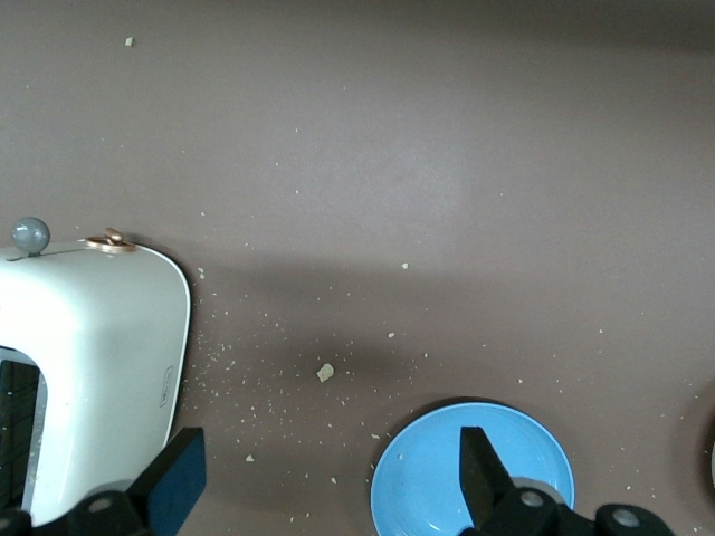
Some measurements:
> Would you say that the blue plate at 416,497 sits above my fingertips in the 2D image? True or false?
False.
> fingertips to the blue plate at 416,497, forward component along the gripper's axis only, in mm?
259 mm from the fingertips.
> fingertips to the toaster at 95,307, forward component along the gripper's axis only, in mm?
118 mm from the fingertips.
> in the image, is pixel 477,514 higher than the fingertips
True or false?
False.
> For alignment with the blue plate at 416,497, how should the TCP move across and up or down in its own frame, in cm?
Move the gripper 6.6 cm right and 19.1 cm down.
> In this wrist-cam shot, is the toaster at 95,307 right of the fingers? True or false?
false
